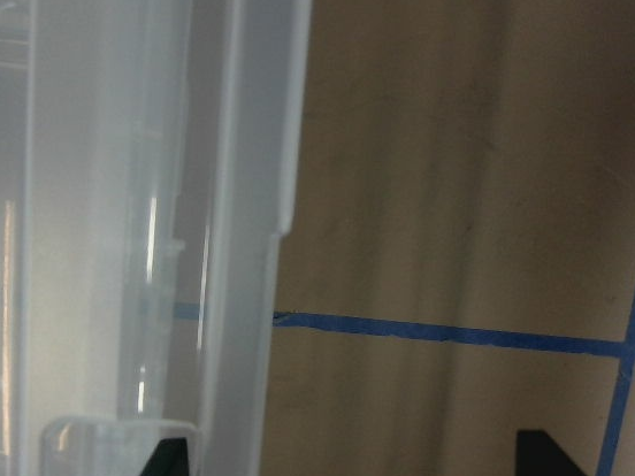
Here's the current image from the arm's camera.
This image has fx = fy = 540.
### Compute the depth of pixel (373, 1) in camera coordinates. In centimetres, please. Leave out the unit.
29.7

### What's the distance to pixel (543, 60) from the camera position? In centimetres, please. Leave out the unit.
30.8

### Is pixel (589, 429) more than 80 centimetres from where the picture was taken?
no

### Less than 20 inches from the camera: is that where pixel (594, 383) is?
yes

